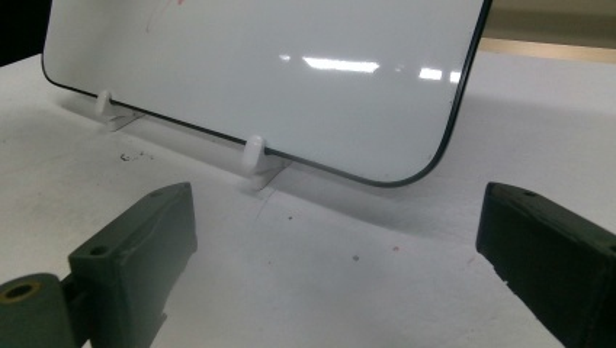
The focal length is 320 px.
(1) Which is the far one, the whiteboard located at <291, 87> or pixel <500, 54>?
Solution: pixel <500, 54>
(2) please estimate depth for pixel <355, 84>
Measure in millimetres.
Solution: 171
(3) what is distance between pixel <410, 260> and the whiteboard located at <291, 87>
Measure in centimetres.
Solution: 11.7
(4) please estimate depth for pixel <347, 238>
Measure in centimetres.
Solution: 17.4
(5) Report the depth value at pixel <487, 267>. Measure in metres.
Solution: 0.154
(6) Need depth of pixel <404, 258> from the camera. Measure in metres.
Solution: 0.162
